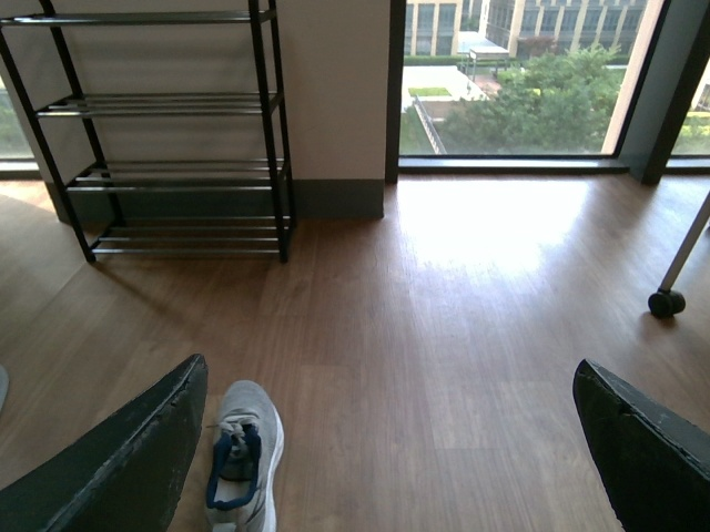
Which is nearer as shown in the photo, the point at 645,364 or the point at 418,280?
the point at 645,364

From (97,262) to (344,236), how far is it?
60.7 centimetres

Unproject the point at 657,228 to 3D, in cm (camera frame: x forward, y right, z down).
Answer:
(116.2, 80.2, -11.3)

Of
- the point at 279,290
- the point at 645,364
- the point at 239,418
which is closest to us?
the point at 239,418

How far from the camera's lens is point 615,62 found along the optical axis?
1.359 meters

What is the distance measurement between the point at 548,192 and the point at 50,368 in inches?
53.15

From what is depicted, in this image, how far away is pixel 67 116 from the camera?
95.0 cm

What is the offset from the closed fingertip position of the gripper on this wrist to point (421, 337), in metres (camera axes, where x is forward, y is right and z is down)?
(0.729, 0.115, 0.102)

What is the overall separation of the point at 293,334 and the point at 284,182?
490 mm

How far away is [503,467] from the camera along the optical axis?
61.7 centimetres

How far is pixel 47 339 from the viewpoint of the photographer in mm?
832

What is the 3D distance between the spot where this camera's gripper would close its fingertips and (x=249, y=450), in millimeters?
538

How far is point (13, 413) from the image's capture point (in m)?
0.696

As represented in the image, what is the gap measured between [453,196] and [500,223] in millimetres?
201

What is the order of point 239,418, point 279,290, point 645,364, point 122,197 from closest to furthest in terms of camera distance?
point 239,418
point 645,364
point 279,290
point 122,197

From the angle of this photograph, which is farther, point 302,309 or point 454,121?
point 454,121

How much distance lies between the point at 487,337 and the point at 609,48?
1.090m

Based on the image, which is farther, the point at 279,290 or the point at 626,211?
the point at 626,211

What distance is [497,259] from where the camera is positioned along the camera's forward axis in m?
1.046

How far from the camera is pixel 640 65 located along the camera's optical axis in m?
1.360

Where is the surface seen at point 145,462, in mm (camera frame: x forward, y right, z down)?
(74, -35, 32)

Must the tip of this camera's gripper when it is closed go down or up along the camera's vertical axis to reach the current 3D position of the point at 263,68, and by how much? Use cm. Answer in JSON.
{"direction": "up", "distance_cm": 39.5}

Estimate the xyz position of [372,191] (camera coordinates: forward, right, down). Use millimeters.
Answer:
(1193, 46, -216)

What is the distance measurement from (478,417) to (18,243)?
3.953ft

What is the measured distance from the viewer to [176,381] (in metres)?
0.086

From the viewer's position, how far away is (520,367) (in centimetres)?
76.6

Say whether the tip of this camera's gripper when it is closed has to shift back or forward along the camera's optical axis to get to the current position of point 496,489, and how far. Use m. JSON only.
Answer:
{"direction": "forward", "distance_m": 0.493}
